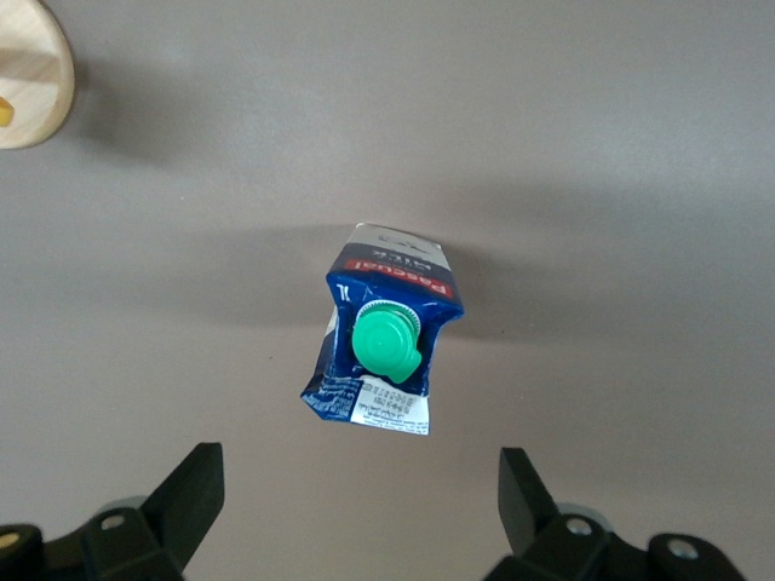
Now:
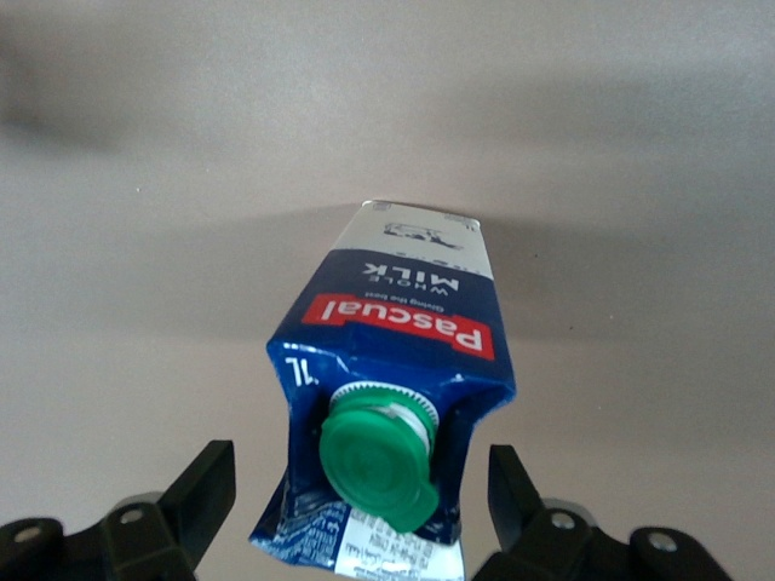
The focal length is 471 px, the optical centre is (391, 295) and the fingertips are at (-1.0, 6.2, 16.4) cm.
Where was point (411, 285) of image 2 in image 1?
[402, 262]
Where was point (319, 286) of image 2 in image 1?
[347, 256]
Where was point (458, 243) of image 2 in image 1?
[428, 251]
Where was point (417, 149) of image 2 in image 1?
[400, 191]
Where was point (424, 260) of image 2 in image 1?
[408, 254]
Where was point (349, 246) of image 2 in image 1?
[359, 242]
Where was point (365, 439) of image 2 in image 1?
[381, 326]
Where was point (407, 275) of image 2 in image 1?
[399, 258]
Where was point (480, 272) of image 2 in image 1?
[442, 266]
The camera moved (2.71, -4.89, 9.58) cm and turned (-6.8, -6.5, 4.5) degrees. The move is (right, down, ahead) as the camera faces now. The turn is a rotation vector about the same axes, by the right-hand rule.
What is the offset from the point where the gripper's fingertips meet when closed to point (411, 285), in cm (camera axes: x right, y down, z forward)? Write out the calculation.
Same point in image 1: (402, 262)
Lens distortion: small
With the camera's turn undone = (402, 262) rotated by (6.8, 6.5, -4.5) degrees = (452, 202)
Parallax in y = 202 - 285 = -83 px
Pixels from centre = 202 - 295 = -93 px
Depth = (focal length * move down - pixels from centre * move ahead) / parallax = (471 * (-4.89) - (-93) * 9.58) / (-83) = (-2303.19 - (-890.94)) / (-83) = -1412.25 / (-83) = 17.0 cm
Right of the camera = (x - centre x) * depth / focal length = (411 - 391) * 17.0 / 471 = 0.7 cm
Down from the camera = (y - centre y) * depth / focal length = (285 - 295) * 17.0 / 471 = -0.4 cm
From the fingertips = (right, down, depth) - fingertips = (0.7, -0.4, 17.0) - (-1.0, 6.2, 16.4) = (1.7, -6.6, 0.6) cm
Would closing now pinch that exact spot? no
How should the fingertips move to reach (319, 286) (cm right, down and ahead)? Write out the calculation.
Same point in image 1: (347, 256)
Lens distortion: small
With the camera's turn undone = (347, 256) rotated by (6.8, 6.5, -4.5) degrees = (395, 201)
Parallax in y = 201 - 286 = -85 px
Pixels from centre = 201 - 295 = -94 px
Depth = (focal length * move down - pixels from centre * move ahead) / parallax = (471 * (-4.89) - (-94) * 9.58) / (-85) = (-2303.19 - (-900.52)) / (-85) = -1402.67 / (-85) = 16.5 cm
Right of the camera = (x - centre x) * depth / focal length = (319 - 391) * 16.5 / 471 = -2.5 cm
Down from the camera = (y - centre y) * depth / focal length = (286 - 295) * 16.5 / 471 = -0.3 cm
From the fingertips = (right, down, depth) - fingertips = (-2.5, -0.3, 16.5) - (-1.0, 6.2, 16.4) = (-1.5, -6.5, 0.1) cm
Would closing now pinch that exact spot? no
